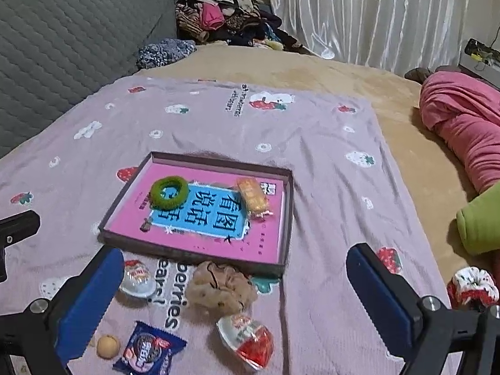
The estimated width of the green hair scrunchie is 74 mm.
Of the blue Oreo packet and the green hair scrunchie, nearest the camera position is the blue Oreo packet.
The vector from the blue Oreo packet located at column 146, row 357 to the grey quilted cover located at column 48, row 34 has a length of 989 mm.
